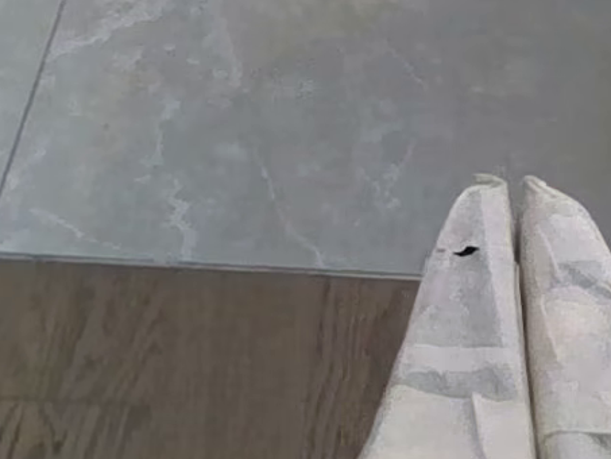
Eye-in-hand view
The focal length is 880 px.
**Question:** Does the spot at x=229, y=38 appear closer to the camera than the spot at x=275, y=251 in this picture?
**Answer:** no

**Question:** In this picture, how far from the camera is the spot at x=204, y=375? Give it in mm. No need to be exact. Just the number.
**Answer:** 764

**Question:** Which has more distance from the camera: the spot at x=335, y=330 or the spot at x=262, y=103?
**Answer:** spot at x=262, y=103

**Question:** Give me the depth of the spot at x=174, y=45. Give it in mm. No need to be exact. Just the number.
**Answer:** 953

**Question:** Estimate the camera's range to the spot at x=126, y=161. Give it in mm. No need to be exact. Just the number.
**Answer:** 885

